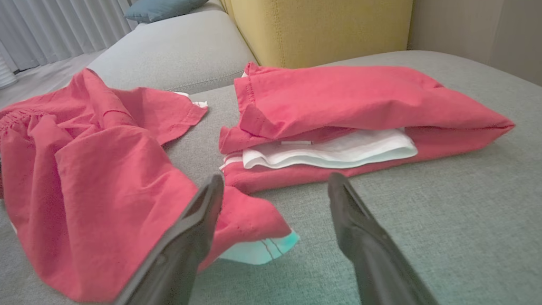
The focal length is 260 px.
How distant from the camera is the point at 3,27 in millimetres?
2924

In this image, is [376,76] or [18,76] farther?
[18,76]

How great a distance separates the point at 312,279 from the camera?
14.4 centimetres

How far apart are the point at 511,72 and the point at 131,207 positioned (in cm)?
58.2

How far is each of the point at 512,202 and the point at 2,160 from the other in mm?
354

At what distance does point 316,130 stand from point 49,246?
0.203 meters

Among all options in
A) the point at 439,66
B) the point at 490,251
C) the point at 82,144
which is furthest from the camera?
the point at 439,66

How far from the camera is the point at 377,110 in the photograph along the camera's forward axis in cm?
18.9

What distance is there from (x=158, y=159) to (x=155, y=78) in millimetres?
487

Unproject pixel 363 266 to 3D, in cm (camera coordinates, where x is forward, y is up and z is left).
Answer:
(7.2, -3.2, -2.6)

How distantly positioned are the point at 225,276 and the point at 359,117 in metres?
0.141

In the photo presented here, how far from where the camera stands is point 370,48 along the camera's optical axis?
544mm

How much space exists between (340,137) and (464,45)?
41.3cm

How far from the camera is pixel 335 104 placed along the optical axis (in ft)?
0.658

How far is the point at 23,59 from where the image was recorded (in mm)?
3150

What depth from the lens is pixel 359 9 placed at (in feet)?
1.624

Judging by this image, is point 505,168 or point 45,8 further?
point 45,8

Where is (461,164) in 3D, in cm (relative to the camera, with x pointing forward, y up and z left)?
(19.0, -0.9, -14.2)

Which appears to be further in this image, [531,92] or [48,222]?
[531,92]

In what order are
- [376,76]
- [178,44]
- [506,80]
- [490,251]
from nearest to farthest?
[490,251]
[376,76]
[506,80]
[178,44]

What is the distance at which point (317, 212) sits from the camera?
0.175 m

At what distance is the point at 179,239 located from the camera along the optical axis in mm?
76

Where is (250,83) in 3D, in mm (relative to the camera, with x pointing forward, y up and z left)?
(264, 69, 21)
